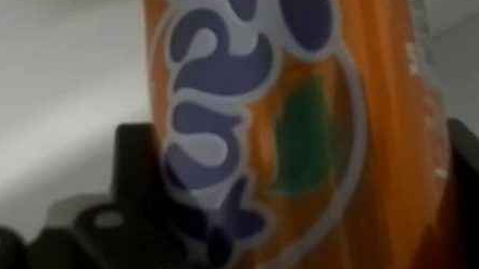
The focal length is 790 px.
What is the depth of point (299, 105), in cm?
13.2
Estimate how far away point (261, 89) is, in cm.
13.4
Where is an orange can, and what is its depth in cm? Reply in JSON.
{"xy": [298, 116], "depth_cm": 13.2}
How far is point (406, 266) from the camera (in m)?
0.126
